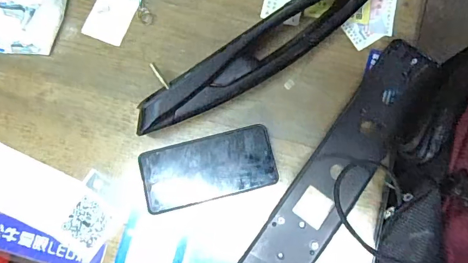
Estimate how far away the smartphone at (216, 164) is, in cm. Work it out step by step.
Edges: (142, 185), (273, 153)
Actual size across the line of sight ≈ 16.4 cm
Apparent size = √((273 − 142)² + (185 − 153)²) = 135 px
Focal length ≈ 390 px
Distance = focal length × actual size / apparent size = 390 × 16.4 / 135 = 47.4 cm
